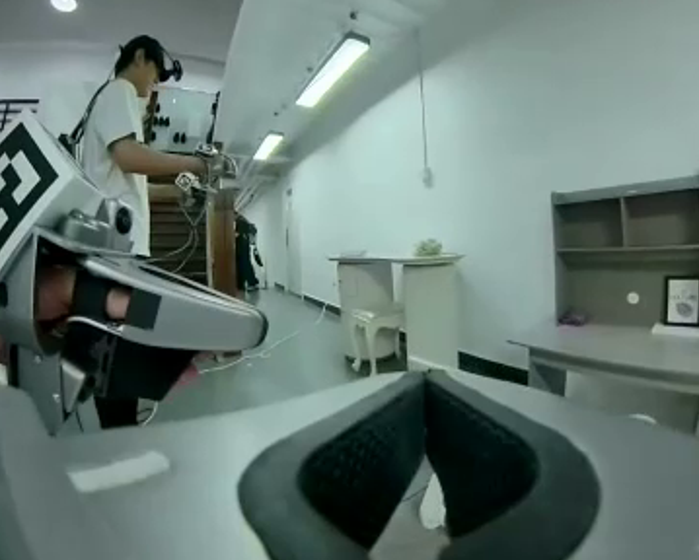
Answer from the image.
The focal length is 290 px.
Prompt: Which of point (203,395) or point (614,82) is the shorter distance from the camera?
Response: Point (614,82).

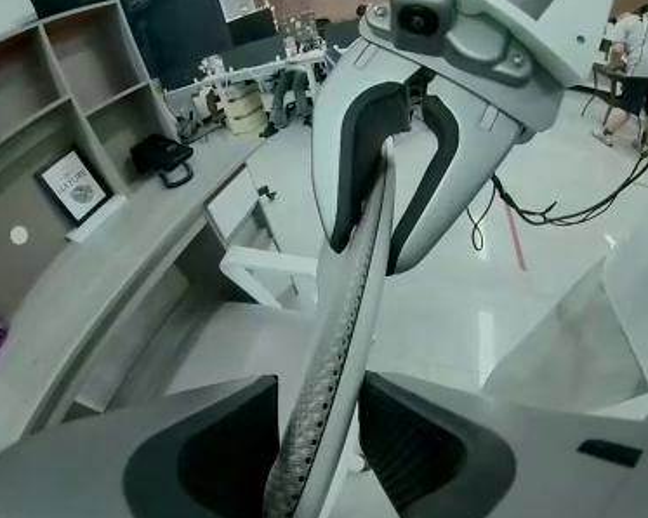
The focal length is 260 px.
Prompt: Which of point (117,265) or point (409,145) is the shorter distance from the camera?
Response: Point (117,265).

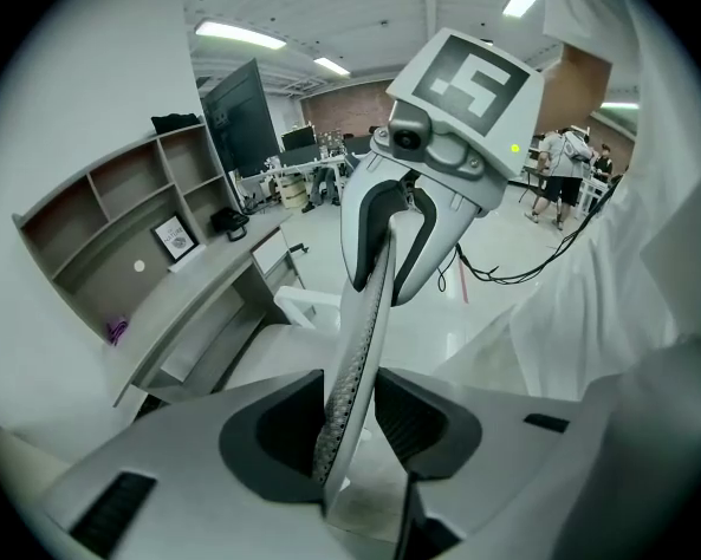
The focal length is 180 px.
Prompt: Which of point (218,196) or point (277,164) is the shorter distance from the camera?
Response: Point (218,196).

